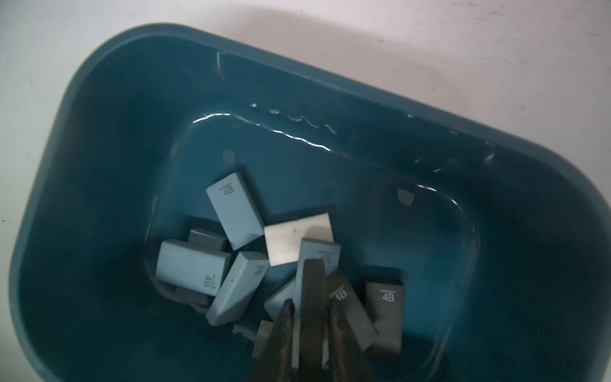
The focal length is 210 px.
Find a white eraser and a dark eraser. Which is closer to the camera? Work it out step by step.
White eraser: at (285, 234), depth ≈ 14.3 cm
Dark eraser: at (340, 291), depth ≈ 12.0 cm
Depths: 12.0 < 14.3
Answer: dark eraser
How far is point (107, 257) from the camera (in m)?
0.141
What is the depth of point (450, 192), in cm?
14.1
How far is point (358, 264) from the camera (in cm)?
15.0
